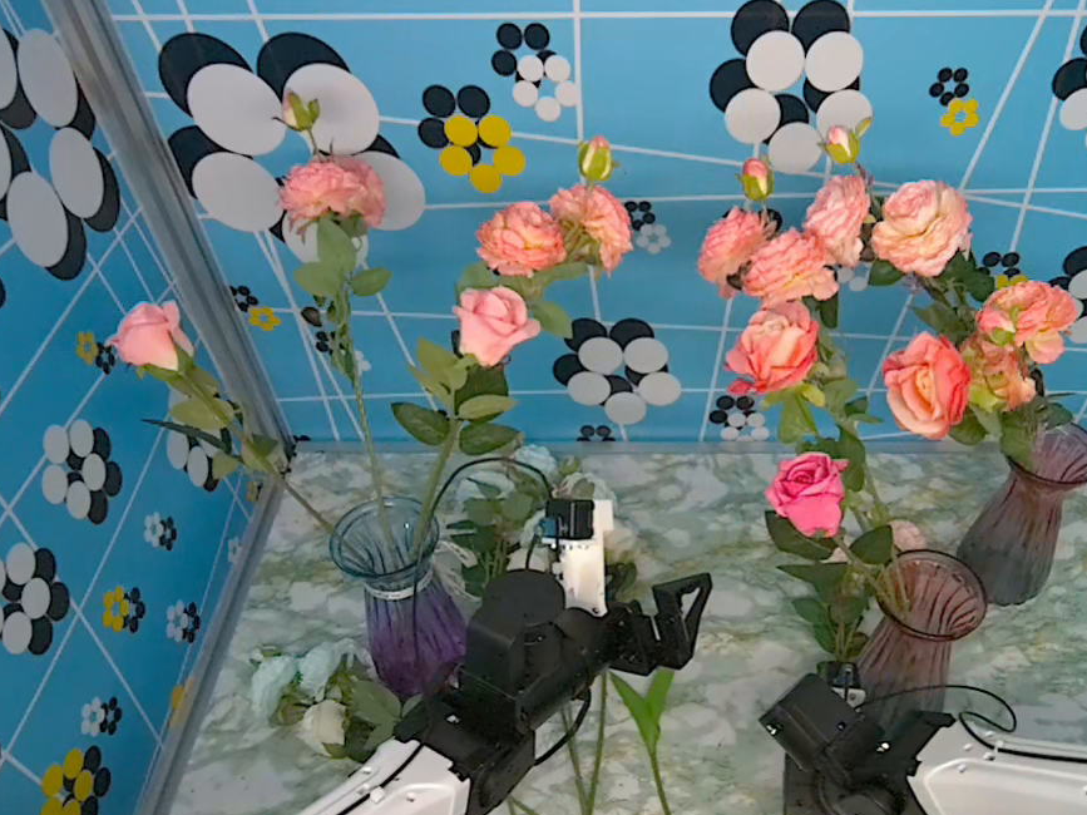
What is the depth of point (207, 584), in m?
1.11
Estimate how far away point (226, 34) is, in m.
0.86
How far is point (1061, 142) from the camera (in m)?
0.94
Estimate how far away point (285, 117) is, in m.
0.81
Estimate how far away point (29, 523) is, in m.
0.79
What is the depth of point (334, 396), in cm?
120.8
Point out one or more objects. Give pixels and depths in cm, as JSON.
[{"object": "single pink rose stem", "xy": [927, 378], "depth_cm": 68.7}, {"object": "pink peony flower stem", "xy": [841, 217], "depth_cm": 74.7}]
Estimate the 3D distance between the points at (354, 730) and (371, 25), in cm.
67.8
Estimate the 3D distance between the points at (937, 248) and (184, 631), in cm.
89.4
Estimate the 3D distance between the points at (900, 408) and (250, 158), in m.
0.72
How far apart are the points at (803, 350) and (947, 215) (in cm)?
17.6
